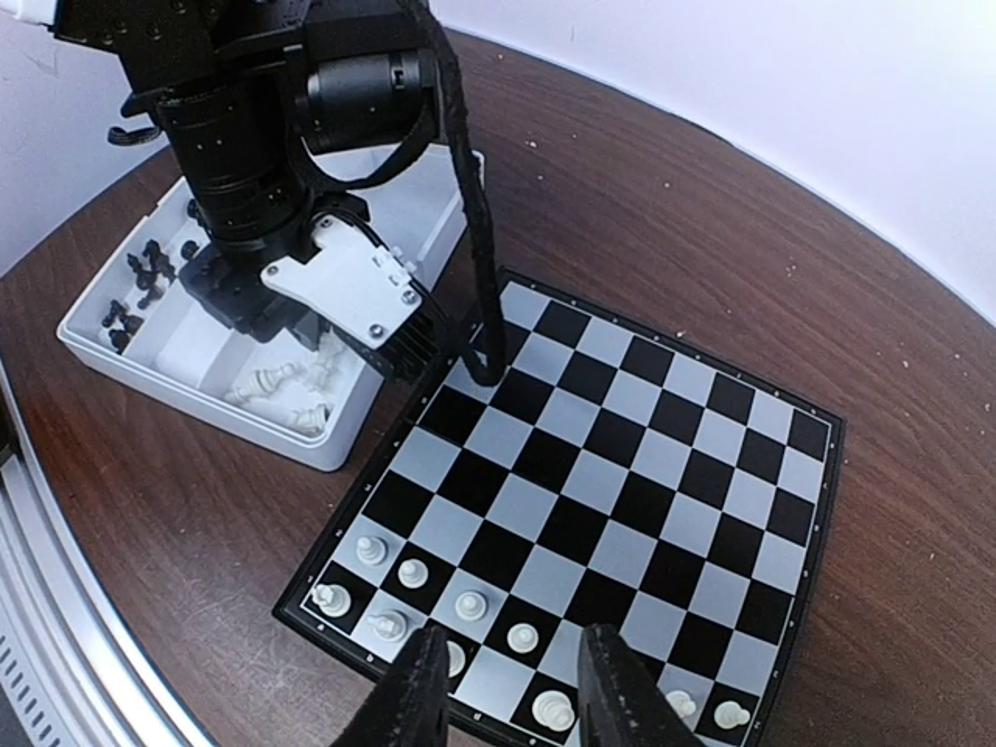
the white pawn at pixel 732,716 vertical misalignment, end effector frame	down 17.5 centimeters
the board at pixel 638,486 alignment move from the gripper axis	right 7.6 centimeters / down 9.6 centimeters
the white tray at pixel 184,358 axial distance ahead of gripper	25.8 centimeters
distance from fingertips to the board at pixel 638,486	22.1 centimeters
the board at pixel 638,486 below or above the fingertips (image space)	above
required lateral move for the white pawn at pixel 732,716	right
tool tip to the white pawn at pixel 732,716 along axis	6.8 centimeters
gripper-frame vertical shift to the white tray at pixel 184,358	down 4.5 centimeters
